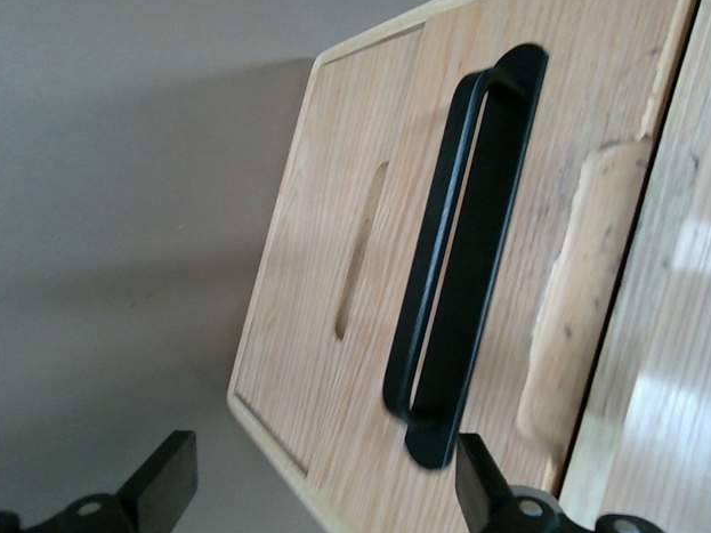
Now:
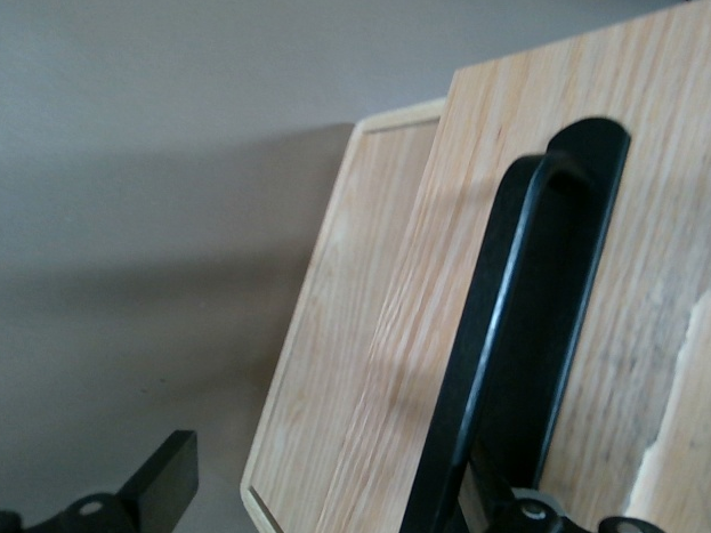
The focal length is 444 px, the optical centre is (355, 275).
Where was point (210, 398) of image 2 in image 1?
[194, 313]
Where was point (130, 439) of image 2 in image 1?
[124, 347]
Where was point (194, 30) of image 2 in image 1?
out of view
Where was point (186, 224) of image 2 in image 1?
[160, 151]
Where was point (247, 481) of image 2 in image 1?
[232, 388]
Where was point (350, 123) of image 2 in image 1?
[307, 57]
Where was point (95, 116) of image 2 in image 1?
[67, 49]
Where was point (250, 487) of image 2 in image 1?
[235, 392]
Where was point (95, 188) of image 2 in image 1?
[73, 116]
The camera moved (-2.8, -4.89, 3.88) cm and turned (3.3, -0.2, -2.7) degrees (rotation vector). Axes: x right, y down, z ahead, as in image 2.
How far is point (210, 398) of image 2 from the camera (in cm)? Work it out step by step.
In image 1: (194, 313)
Lens distortion: small
With the camera's turn undone = (194, 313) rotated by (-3.3, 0.2, 2.7) degrees = (193, 331)
Shift in y = 331 - 398 = -67 px
Pixels from centre = 331 - 275 = 56 px
Depth = (focal length · move down - pixels from centre · move ahead) / shift = (444 · (-4.89) - 56 · 3.88) / (-67) = (-2171.16 - 217.28) / (-67) = -2388.44 / (-67) = 35.6 cm
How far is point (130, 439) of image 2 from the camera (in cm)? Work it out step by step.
In image 1: (124, 347)
Lens distortion: small
With the camera's turn undone = (124, 347) rotated by (-3.3, 0.2, 2.7) degrees = (120, 362)
Shift in y = 362 - 439 = -77 px
Pixels from centre = 362 - 275 = 87 px
Depth = (focal length · move down - pixels from centre · move ahead) / shift = (444 · (-4.89) - 87 · 3.88) / (-77) = (-2171.16 - 337.56) / (-77) = -2508.72 / (-77) = 32.6 cm
